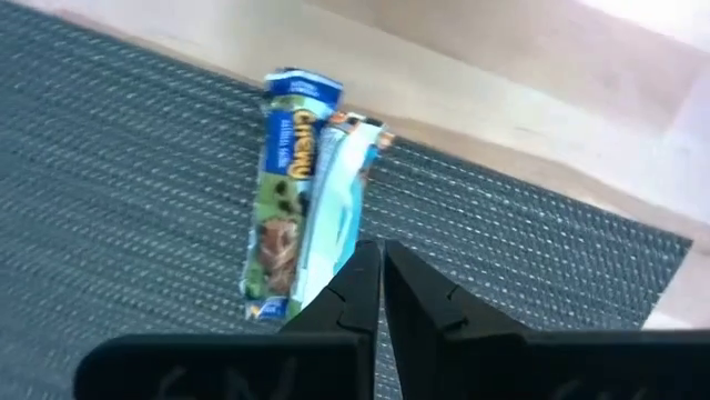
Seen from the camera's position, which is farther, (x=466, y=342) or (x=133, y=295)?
(x=133, y=295)

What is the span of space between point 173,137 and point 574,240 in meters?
0.231

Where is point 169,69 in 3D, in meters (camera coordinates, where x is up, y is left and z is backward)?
(0.068, 0.098, -0.192)

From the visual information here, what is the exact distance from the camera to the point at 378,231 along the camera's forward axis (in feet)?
0.676

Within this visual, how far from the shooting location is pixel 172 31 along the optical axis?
0.616 feet

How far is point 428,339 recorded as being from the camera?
2.60 inches

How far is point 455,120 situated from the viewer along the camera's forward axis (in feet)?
0.621

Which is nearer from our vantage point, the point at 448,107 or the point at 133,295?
the point at 448,107

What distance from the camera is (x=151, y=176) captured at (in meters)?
0.206

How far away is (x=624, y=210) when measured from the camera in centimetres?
19.4

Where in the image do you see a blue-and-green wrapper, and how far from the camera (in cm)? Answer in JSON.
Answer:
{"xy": [282, 206], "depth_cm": 18.1}

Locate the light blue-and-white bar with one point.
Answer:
(332, 261)

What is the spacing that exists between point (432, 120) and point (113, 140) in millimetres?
178

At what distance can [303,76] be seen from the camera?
0.171 meters

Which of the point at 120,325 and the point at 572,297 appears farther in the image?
the point at 120,325

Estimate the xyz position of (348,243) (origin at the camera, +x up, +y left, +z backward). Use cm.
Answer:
(-2.4, 0.2, -18.1)

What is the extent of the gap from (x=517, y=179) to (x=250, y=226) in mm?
152

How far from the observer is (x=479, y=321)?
0.202 feet

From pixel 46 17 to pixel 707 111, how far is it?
13.63 inches
